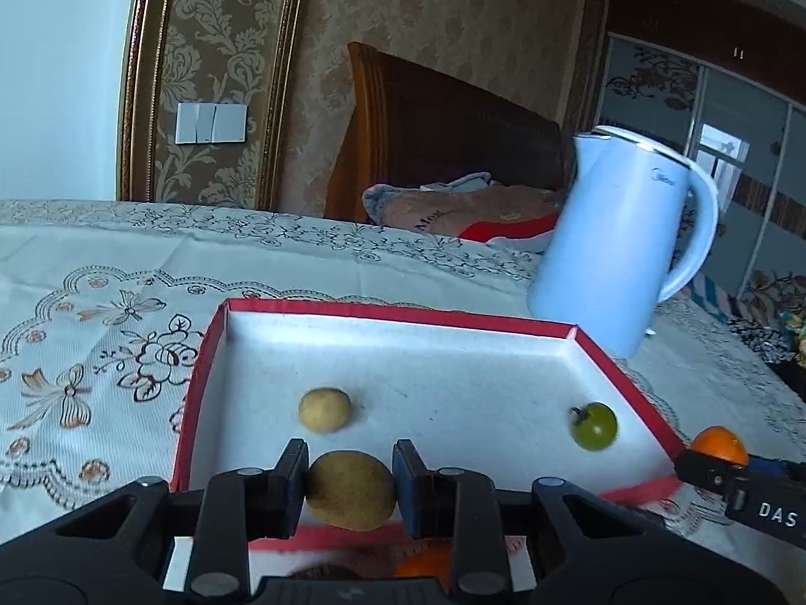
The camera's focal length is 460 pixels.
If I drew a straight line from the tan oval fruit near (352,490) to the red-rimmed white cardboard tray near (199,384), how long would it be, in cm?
Approximately 14.8 cm.
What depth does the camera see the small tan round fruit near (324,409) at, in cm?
Estimated at 26.1 cm.
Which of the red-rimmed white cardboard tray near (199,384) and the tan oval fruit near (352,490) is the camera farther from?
The red-rimmed white cardboard tray is further away.
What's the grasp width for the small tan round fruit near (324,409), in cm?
Looks like 3.4 cm.
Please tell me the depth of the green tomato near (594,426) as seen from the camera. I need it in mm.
Somewhere near 279 mm.
